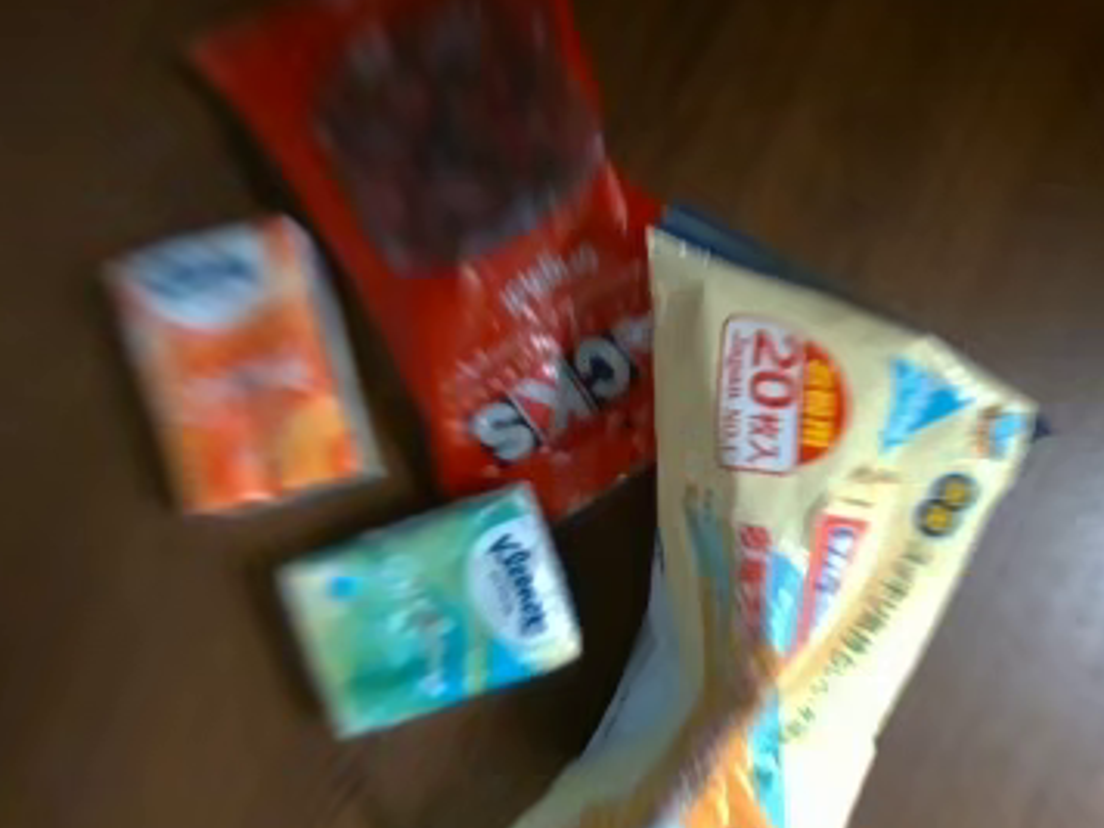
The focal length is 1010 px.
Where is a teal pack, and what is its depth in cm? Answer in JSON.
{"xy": [435, 615], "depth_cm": 30.3}
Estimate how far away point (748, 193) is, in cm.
32.3
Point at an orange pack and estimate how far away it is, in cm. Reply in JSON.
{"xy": [221, 293], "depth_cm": 28.3}
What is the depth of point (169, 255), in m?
0.28
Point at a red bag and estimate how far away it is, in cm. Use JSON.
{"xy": [407, 88], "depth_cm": 30.3}
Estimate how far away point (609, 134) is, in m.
0.32
